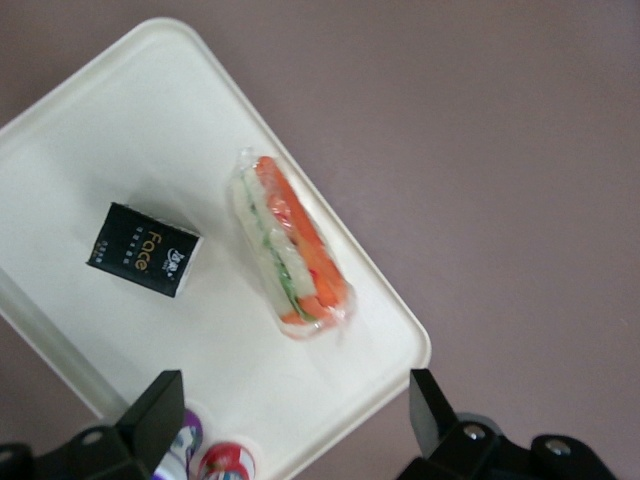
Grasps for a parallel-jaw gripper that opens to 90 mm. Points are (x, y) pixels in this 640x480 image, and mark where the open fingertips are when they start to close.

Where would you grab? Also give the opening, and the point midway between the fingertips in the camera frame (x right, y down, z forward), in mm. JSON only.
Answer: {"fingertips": [[135, 289], [169, 206]], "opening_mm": 76, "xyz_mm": [-144, 6, 322]}

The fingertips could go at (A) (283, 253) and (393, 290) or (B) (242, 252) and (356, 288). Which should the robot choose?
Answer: B

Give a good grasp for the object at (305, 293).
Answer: [[255, 286], [335, 245]]

